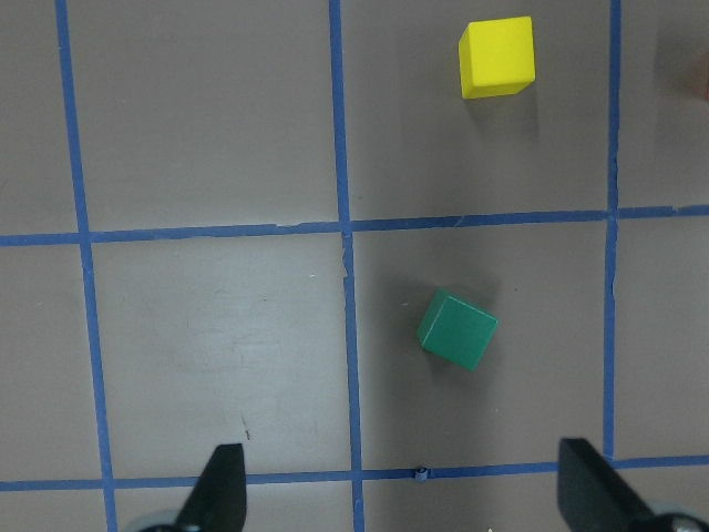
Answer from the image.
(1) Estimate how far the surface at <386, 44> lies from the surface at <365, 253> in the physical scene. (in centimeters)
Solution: Roughly 18.4 cm.
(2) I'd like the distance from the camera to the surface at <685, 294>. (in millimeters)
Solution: 478 mm, roughly.
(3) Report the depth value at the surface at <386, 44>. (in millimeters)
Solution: Depth: 452 mm.
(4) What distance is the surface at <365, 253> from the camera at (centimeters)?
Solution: 48.1 cm.
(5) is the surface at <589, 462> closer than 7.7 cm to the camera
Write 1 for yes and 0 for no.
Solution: 0
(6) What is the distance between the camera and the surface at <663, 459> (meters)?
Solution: 0.511 m from the camera.
